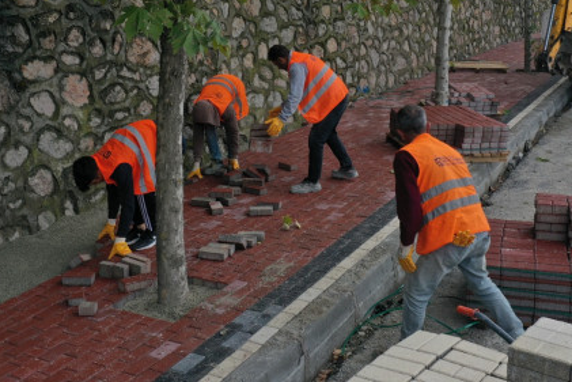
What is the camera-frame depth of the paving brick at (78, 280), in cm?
535.5
